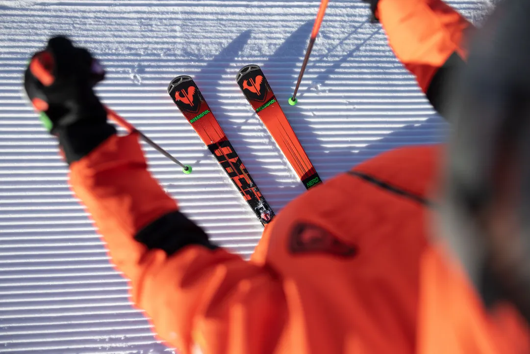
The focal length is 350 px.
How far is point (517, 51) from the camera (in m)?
0.319
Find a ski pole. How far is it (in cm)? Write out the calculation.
Position in the image: (113, 115)
Edge pixels: (37, 54), (191, 169)
Size in pixels = √((191 - 37)² + (169 - 54)²) = 192 px
Real size ≈ 49.8 cm
Depth = focal length · real size / size in pixels = 350 · 49.8 / 192 = 90.8 cm
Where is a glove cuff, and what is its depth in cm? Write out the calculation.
Position in the image: (82, 138)
Edge pixels: (61, 146), (113, 127)
Size in pixels = √((113 - 61)² + (146 - 127)²) = 55 px
Real size ≈ 12.9 cm
Depth = focal length · real size / size in pixels = 350 · 12.9 / 55 = 82.1 cm
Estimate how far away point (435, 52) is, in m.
0.843
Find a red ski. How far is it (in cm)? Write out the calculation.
Position in the image: (217, 142)
Edge pixels: (175, 78), (269, 221)
Size in pixels = √((269 - 175)² + (221 - 78)²) = 171 px
Real size ≈ 63.5 cm
Depth = focal length · real size / size in pixels = 350 · 63.5 / 171 = 130.0 cm
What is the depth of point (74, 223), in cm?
129.5
